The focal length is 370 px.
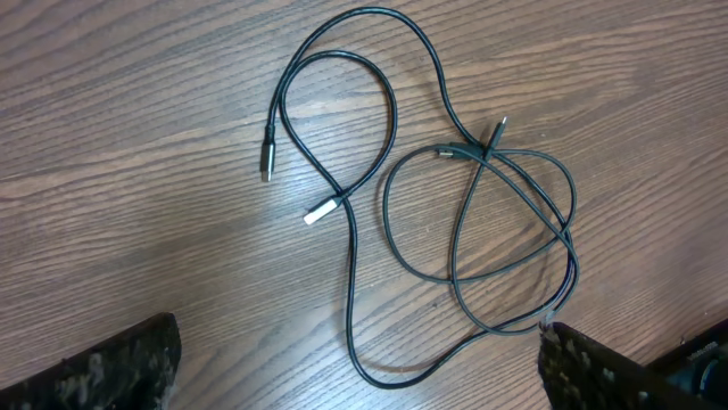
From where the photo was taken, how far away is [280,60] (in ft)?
0.95

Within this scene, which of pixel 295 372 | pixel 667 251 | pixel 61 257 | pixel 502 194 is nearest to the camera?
pixel 61 257

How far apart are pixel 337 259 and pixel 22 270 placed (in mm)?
218

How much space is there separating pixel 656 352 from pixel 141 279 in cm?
52.8

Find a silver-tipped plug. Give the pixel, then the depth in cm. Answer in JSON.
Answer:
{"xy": [322, 212], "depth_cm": 29.7}

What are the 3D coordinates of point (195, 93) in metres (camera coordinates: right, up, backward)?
(-0.127, 0.083, -0.274)

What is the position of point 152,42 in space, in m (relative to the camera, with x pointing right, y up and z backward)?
(-0.154, 0.118, -0.265)

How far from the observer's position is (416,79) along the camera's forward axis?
1.057 ft

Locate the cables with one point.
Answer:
(478,157)

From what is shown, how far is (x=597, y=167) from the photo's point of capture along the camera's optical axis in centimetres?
38.1

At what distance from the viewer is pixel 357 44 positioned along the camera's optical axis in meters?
0.31

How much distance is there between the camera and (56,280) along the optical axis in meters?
0.26

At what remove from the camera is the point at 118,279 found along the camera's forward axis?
0.870 ft

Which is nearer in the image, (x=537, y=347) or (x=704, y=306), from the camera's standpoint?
(x=537, y=347)

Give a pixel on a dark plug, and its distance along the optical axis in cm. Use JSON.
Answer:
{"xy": [270, 161], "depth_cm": 28.6}

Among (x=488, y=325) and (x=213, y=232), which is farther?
(x=488, y=325)

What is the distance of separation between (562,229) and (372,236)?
0.19 metres

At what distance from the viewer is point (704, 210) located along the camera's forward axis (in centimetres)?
42.7

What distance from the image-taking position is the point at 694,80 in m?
0.41

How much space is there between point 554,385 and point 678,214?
45.1cm
